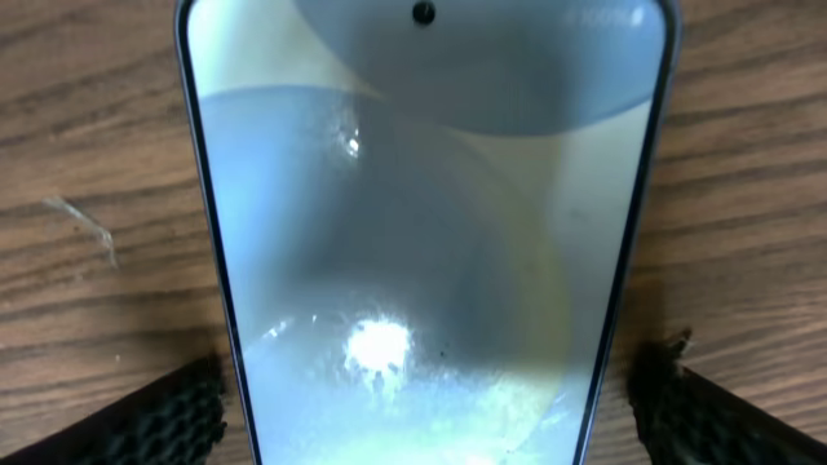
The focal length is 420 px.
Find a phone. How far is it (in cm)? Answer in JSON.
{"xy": [427, 129], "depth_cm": 6.9}
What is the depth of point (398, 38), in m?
0.064
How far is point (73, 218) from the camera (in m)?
0.083
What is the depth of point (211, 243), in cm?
8.4
